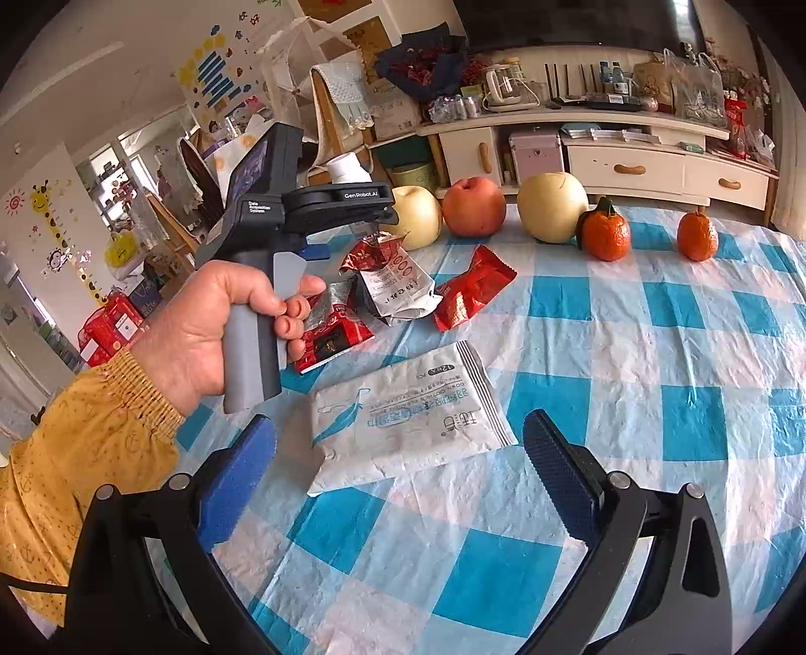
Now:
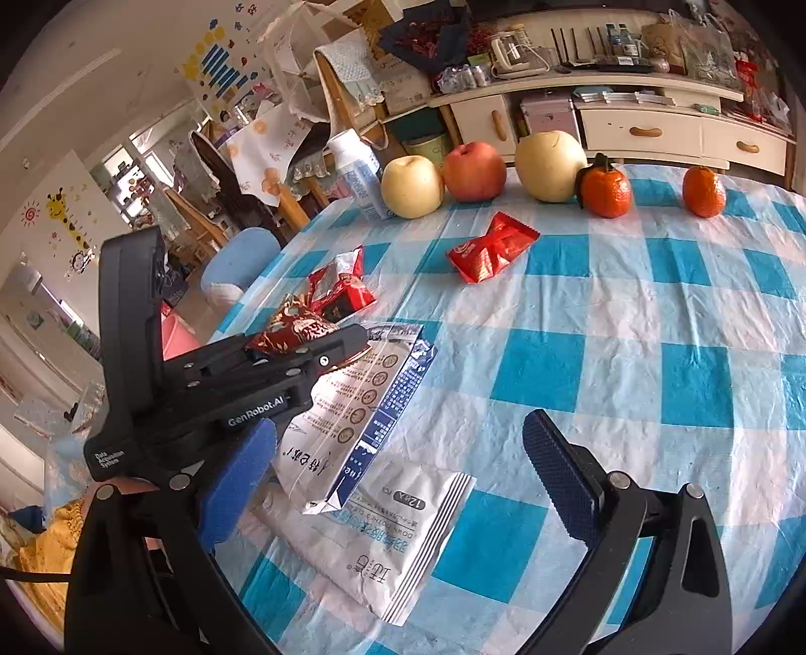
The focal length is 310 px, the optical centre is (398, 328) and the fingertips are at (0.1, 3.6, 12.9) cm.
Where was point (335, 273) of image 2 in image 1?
[329, 304]
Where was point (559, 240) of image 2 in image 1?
[559, 282]
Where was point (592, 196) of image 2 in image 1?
[594, 240]
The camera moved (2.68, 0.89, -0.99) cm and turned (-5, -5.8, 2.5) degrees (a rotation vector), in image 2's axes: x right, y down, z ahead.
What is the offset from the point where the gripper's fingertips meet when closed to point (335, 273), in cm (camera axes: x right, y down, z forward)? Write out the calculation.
In image 1: (329, 304)
Lens distortion: small
With the camera's turn undone = (329, 304) rotated by (5, 5.8, -2.5) degrees = (359, 280)
Parallax in x = 359 - 335 = 24 px
Pixels from centre = 359 - 398 = -39 px
Depth = (focal length · move right - pixels from centre · move ahead) / parallax = (310 · 2.68 - (-39) · (-0.99)) / 24 = (830.8 - 38.61) / 24 = 792.19 / 24 = 33.0 cm
Right of the camera ≈ -6.8 cm
Down from the camera ≈ -6.0 cm
Offset = (right, down, depth) - fingertips = (-6.8, -6.0, 33.0) - (0.1, 3.6, 12.9) = (-6.9, -9.6, 20.1) cm
Would the fingertips close on that exact spot? no
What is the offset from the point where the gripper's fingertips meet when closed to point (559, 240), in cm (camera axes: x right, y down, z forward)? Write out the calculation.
In image 1: (559, 282)
Lens distortion: large, but it mostly cancels out here
With the camera's turn undone = (559, 282) rotated by (5, 5.8, -2.5) degrees = (602, 242)
Parallax in x = 602 - 559 = 43 px
Pixels from centre = 602 - 398 = 204 px
Depth = (focal length · move right - pixels from centre · move ahead) / parallax = (310 · 2.68 - 204 · (-0.99)) / 43 = (830.8 - (-201.96)) / 43 = 1032.76 / 43 = 24.0 cm
Right of the camera ≈ 14.3 cm
Down from the camera ≈ -7.9 cm
Offset = (right, down, depth) - fingertips = (14.3, -7.9, 24.0) - (0.1, 3.6, 12.9) = (14.2, -11.5, 11.1) cm
Would the fingertips close on that exact spot? no
